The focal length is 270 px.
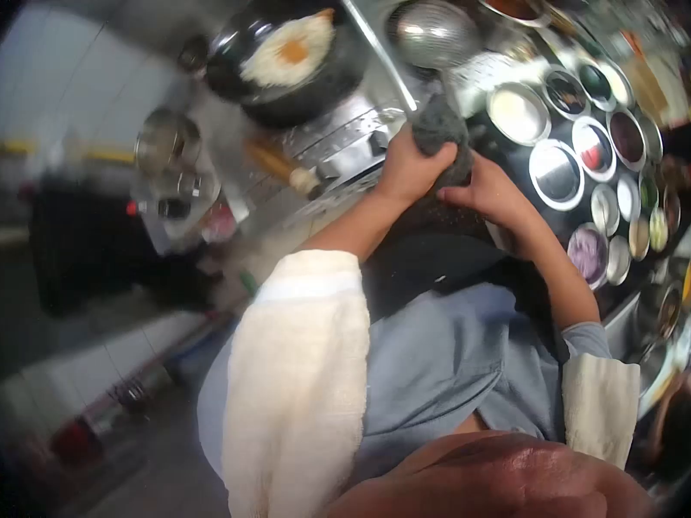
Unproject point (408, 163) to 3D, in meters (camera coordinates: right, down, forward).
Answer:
(0.075, -0.115, 0.299)

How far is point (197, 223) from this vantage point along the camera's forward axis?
0.877 meters

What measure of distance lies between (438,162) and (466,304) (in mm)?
173

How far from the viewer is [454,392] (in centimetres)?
15.9

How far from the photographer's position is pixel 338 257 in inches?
9.07

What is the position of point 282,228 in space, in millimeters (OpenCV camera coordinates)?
(-216, -104, 885)

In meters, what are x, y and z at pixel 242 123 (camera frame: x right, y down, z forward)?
(-0.338, -0.432, 0.729)

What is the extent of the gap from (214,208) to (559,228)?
111.2 centimetres

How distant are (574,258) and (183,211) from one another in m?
1.230

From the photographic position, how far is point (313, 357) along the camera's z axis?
17.7 centimetres

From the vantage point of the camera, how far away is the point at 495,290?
0.250 metres

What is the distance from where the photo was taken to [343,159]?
0.625m

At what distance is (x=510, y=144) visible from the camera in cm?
75.0

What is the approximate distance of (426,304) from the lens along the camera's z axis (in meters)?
0.234

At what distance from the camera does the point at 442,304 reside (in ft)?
0.774
